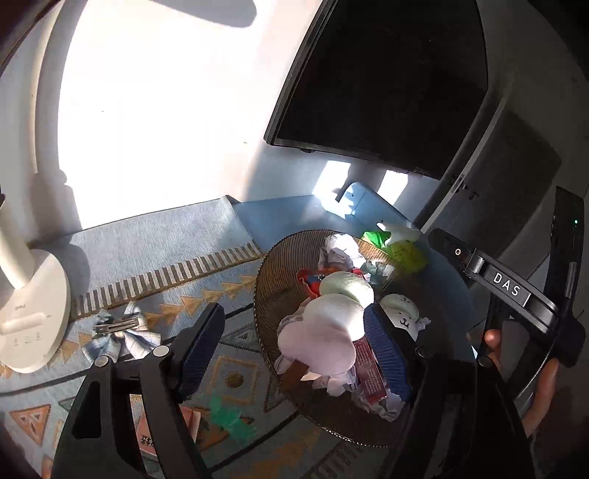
Input: In three-dimensional space, how far apart are the point at (131,120) and the white wall at (155,111)? Tell me briefly.
Output: ~30 mm
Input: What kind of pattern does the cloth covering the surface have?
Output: The cloth has a geometric pattern with triangles, stripes and lines.
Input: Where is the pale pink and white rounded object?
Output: It is in the round mesh basket, among other items.
Input: In the actual world, the point at (184,243) is how far from the point at (360,373)? Tell me briefly.
Output: Around 261 mm, point to point.
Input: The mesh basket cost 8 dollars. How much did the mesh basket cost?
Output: The mesh basket cost 8 dollars.
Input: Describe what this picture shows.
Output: A robot or hand-held gripper with dark fingers reaches over a patterned cloth towards a mesh bin holding crumpled wrappers and other items, with a white wall and a dark screen behind.
